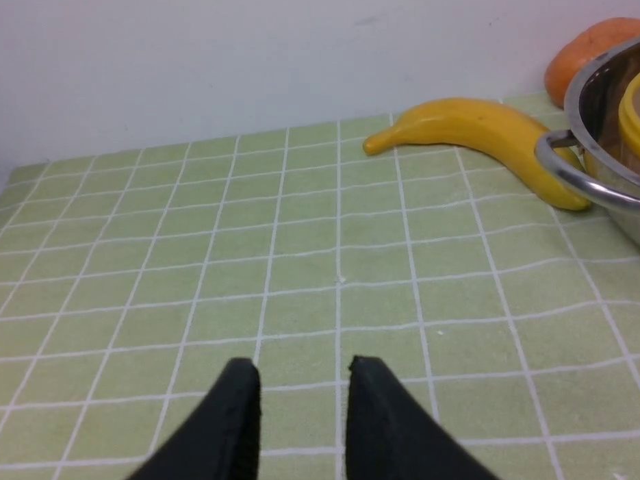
Can you tell how far pixel (x=452, y=136) is from the camera, in inches? Roughly is fine. Leave out the unit. Answer: 19
Distance of pixel (x=608, y=29) from the lens, in inches? Roughly is fine. Leave out the unit. Answer: 19
What is the distance between the camera and pixel (x=63, y=268), in inches? Roughly is fine. Leave out the unit. Answer: 17
farther from camera: pixel (x=525, y=452) than pixel (x=495, y=339)? (Y/N) Answer: N
Find the distance between pixel (x=144, y=406) and the camera. Answer in inches. Roughly is fine. Leave out the unit. Answer: 13
distance from pixel (x=608, y=29) to pixel (x=452, y=136), in inches? Roughly is fine. Leave out the unit. Answer: 6
In this picture, how far from the camera is pixel (x=2, y=117), in inches? Roughly is fine. Leave out the unit. Answer: 22
